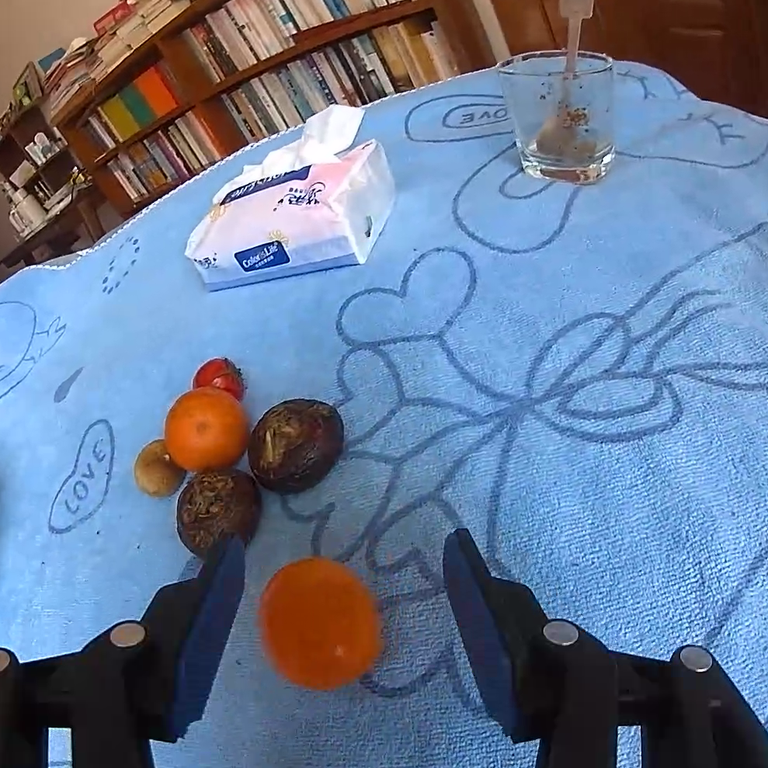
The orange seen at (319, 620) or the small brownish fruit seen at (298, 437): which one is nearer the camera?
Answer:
The orange
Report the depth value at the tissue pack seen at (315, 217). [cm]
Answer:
24.9 cm
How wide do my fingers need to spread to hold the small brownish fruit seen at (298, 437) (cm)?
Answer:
3.8 cm
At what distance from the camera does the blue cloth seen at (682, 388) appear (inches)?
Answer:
5.7 in
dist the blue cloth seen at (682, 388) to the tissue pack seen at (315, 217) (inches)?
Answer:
8.0 in
